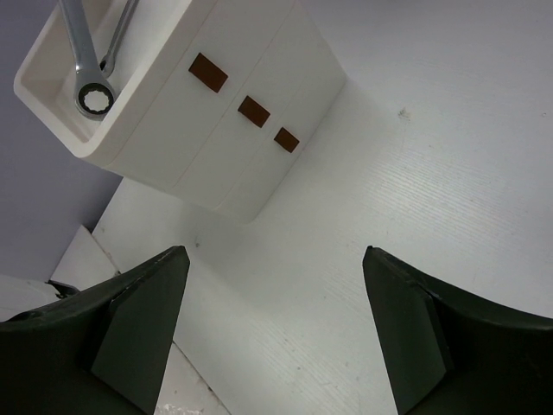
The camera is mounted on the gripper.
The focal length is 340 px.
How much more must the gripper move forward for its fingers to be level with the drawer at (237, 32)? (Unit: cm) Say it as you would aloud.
Twenty-six centimetres.
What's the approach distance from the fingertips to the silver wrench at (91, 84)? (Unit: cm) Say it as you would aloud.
Twenty-one centimetres.
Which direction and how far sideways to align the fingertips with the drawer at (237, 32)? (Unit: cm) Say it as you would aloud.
Left four centimetres.
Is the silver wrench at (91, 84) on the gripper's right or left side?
Left.
